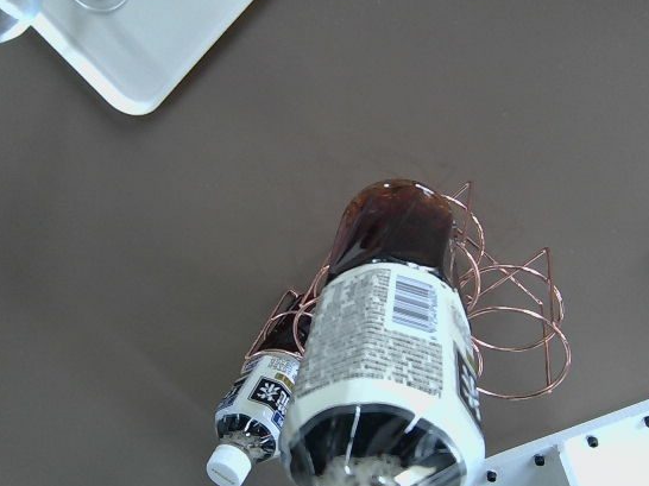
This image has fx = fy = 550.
Tell me if the point at (636, 390) is nearer to the camera than 800 millimeters. Answer: yes
which is deeper the point at (29, 404) or the point at (200, 156)
Answer in a sentence. Answer: Of the point at (29, 404) and the point at (200, 156), the one sitting further away is the point at (29, 404).
Does the gap between the lens and the point at (240, 33) exceed 200 millimeters? Answer: yes
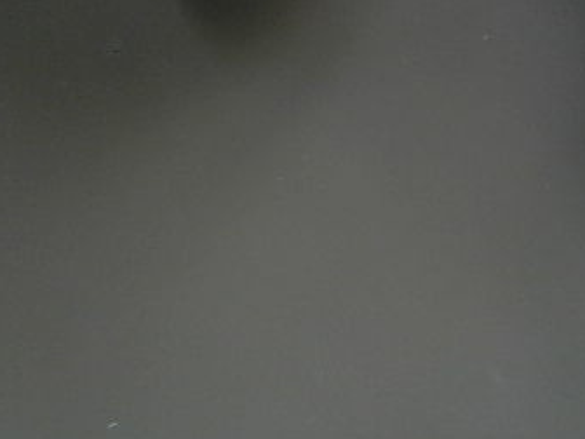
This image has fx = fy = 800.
Tell me if the point at (190, 432) is nearer to the camera than 300 millimeters. Answer: no
Does the gap between the lens and the point at (187, 398) exceed 230 millimeters? Answer: yes
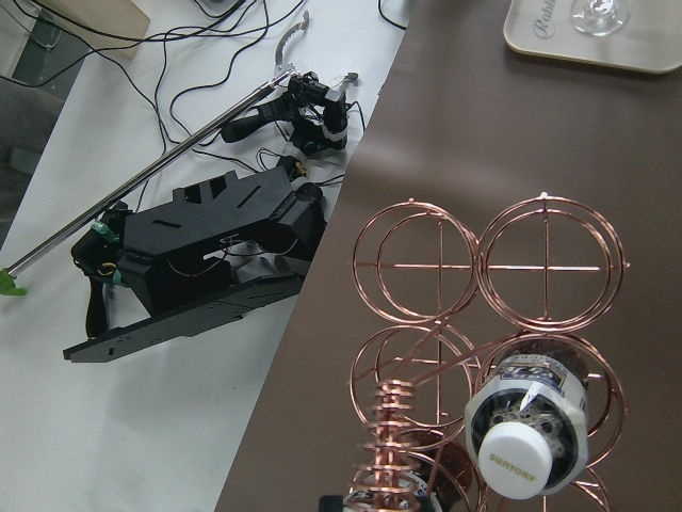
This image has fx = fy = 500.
Tell me if the point at (134, 484) is nearer to the camera than 340 millimeters. Answer: no
Does the gap between the lens and the point at (604, 98) exceed 400 millimeters? Answer: yes
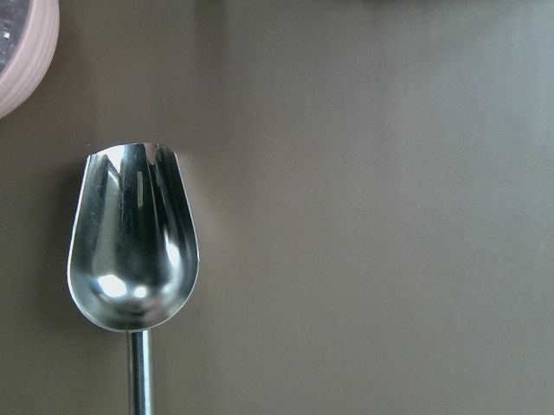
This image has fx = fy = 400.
Tell me if the point at (231, 315) is nearer to the camera than 200 millimeters. Answer: no
Does the gap between the lens and the point at (389, 205) exceed 700 millimeters? Answer: no
